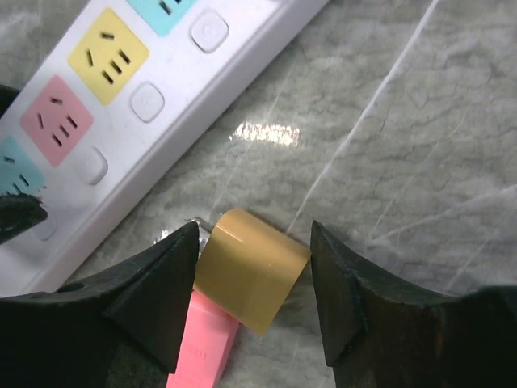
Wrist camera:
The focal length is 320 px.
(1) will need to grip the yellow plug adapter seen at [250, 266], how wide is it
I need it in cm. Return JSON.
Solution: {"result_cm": 4.1}
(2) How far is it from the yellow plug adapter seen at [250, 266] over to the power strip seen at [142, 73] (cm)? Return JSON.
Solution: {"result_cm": 9.9}
